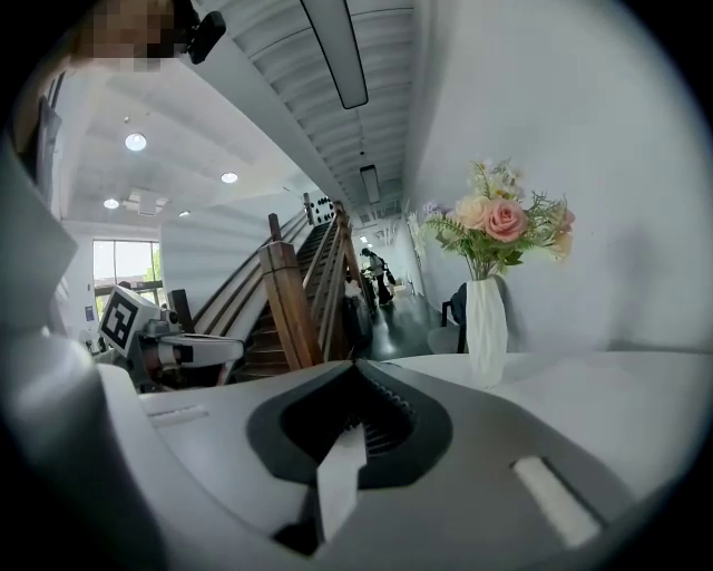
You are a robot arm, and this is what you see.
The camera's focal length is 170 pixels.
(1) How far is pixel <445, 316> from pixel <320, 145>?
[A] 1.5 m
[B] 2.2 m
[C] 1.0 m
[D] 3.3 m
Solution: B
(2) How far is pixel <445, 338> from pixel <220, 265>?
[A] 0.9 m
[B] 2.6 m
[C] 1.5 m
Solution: B
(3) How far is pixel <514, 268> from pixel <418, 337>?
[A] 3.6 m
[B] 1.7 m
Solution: B
